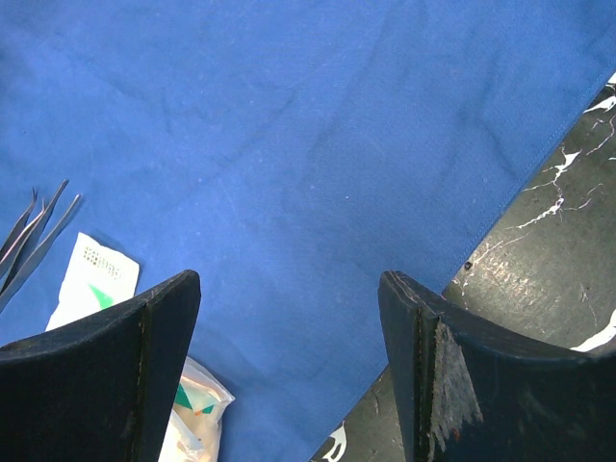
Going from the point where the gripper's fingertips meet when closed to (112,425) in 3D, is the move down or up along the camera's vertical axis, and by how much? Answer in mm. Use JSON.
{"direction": "down", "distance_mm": 24}

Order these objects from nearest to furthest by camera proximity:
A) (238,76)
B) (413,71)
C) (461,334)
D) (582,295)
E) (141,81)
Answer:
(461,334), (582,295), (413,71), (238,76), (141,81)

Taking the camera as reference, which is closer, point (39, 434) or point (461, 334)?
point (39, 434)

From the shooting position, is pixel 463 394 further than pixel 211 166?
No

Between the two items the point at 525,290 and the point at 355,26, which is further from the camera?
the point at 355,26

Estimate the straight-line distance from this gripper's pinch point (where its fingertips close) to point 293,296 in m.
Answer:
0.086

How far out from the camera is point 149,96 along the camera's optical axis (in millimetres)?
270

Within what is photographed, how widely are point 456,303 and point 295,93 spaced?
16.0 centimetres

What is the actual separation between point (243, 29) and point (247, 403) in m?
0.245

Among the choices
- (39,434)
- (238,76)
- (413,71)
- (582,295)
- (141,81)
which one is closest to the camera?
(39,434)

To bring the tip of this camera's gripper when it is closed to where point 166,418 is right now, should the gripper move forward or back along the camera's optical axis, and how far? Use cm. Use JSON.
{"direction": "back", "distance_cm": 3.7}

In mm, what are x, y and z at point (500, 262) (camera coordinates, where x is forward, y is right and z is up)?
(210, 107, -15)

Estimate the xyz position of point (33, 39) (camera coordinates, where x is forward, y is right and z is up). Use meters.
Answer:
(0.305, -0.224, 0.158)

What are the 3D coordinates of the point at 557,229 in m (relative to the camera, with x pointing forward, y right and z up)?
(0.203, 0.135, 0.003)

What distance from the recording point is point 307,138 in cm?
23.6

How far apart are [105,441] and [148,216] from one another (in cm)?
20.8

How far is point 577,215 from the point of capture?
0.661ft

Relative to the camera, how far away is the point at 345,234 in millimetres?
226

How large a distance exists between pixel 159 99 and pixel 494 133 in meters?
0.221

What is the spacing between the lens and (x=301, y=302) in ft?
0.757

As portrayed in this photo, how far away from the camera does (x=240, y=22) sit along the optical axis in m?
0.254

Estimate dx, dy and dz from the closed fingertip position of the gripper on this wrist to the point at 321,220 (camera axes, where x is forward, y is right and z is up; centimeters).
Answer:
(8.1, 1.6, 2.5)

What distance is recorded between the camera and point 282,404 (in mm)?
230

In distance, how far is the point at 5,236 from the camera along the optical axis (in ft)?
0.990

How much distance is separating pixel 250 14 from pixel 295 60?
0.048 m

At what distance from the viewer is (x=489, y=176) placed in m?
0.206
